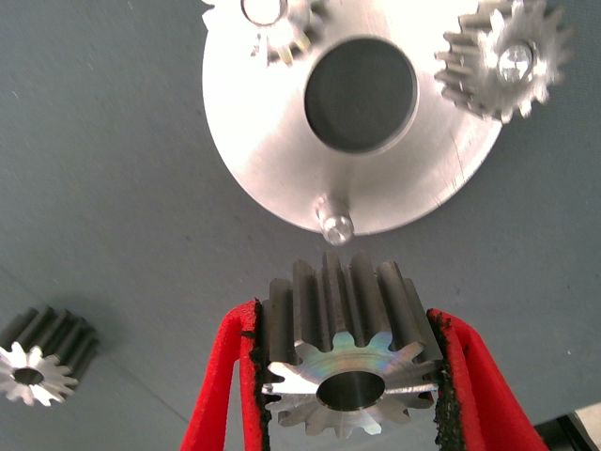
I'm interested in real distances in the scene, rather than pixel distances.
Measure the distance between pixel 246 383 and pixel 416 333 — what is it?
0.036m

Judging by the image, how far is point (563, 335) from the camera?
0.264 metres

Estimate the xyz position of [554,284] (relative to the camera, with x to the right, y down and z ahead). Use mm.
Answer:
(164, 36, 240)

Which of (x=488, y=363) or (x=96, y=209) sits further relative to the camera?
(x=96, y=209)

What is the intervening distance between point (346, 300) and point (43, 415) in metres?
0.299

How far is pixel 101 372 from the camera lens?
0.813 ft

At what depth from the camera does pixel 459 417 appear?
0.070 meters

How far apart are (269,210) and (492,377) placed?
0.138 meters

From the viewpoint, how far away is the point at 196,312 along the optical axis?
0.748 ft

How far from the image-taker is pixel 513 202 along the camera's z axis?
0.206 m

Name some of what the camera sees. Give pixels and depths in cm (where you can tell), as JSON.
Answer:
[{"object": "smaller gear", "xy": [352, 371]}, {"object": "bare pin", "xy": [333, 225], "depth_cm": 18.3}]

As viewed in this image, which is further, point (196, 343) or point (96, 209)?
point (196, 343)

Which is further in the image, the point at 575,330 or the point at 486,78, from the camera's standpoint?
the point at 575,330

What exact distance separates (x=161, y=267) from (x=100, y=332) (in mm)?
67

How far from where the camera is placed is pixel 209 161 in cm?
18.1

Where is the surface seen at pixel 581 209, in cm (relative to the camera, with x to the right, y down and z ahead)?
(16.1, -1.2, 21.3)

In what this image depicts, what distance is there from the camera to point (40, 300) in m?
0.216

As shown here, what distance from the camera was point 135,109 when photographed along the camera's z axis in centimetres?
16.7
